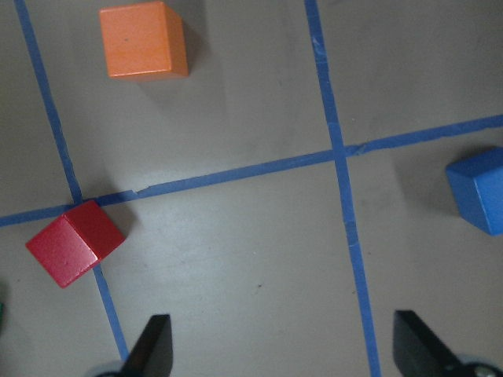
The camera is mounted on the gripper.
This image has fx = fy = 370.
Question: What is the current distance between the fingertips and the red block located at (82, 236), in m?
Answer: It measures 0.207 m.

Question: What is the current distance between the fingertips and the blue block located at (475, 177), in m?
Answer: It measures 0.195 m.

